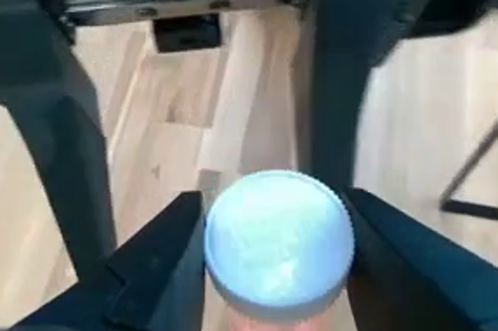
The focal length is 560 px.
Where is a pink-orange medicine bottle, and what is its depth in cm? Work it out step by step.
Pixel: (278, 234)
Opposite edges: (209, 272), (346, 272)
Apparent size = 346 - 209 = 137 px
Actual size ≈ 2.3 cm
Depth = focal length · actual size / apparent size = 560 · 2.3 / 137 = 9.4 cm
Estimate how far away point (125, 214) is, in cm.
47.7
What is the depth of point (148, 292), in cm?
6.6
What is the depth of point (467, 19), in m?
0.159
